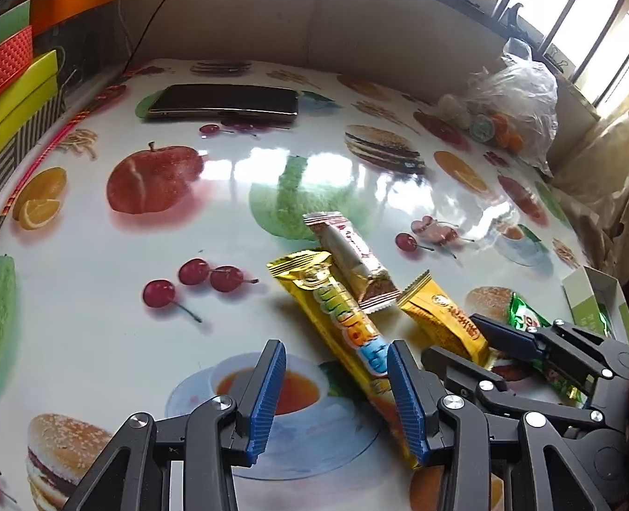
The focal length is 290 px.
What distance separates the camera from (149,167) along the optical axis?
0.197 meters

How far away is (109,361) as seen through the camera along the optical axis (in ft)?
0.379

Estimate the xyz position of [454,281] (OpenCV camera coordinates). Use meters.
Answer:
(0.107, 0.019, 0.198)

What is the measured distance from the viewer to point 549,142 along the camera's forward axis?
323 mm

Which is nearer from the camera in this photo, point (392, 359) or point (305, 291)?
point (392, 359)

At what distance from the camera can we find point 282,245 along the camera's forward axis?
18.2 centimetres

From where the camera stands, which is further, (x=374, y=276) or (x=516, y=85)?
(x=516, y=85)

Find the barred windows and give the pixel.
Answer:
(582, 34)

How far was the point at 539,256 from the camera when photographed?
0.834ft

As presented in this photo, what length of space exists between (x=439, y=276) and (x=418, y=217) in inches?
2.28

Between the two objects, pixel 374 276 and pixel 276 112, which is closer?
pixel 374 276

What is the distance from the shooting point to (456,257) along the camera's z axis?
214mm

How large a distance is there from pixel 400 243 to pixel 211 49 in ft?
1.411

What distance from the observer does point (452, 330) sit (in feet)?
0.490

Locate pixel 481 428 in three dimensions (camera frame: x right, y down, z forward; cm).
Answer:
(4.4, 4.6, 5.7)

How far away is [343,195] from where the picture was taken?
22.2 cm

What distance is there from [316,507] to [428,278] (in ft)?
0.506

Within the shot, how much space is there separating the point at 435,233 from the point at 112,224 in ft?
0.817
